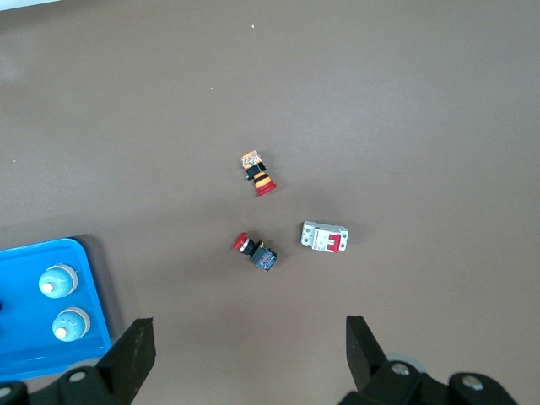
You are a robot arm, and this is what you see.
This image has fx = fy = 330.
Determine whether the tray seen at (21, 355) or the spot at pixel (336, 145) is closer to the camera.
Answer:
the spot at pixel (336, 145)
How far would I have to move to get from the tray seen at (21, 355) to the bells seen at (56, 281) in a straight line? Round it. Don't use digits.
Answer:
twenty-two centimetres
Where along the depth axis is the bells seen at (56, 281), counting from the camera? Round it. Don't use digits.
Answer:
sixty centimetres
